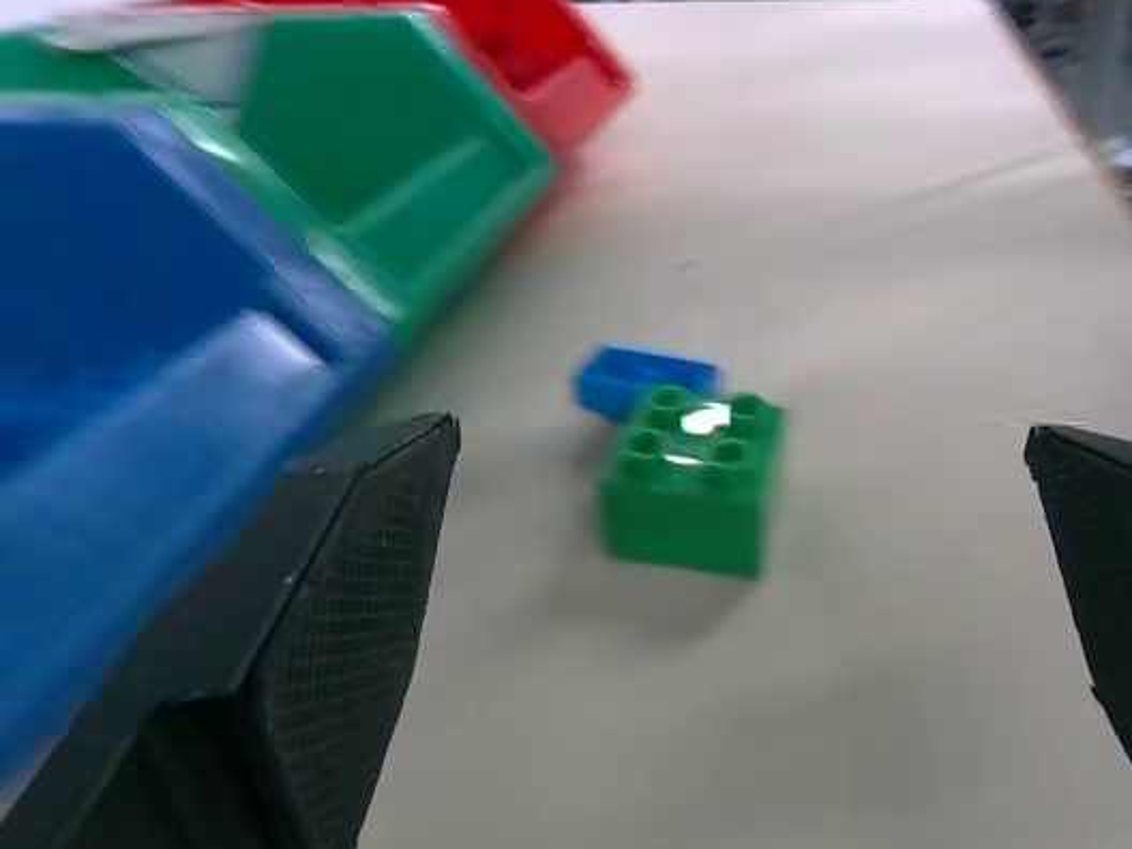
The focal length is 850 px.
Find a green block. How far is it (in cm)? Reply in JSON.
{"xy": [693, 472], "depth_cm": 16.6}
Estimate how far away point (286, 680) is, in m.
0.06
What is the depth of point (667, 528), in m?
0.17
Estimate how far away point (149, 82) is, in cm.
28.9
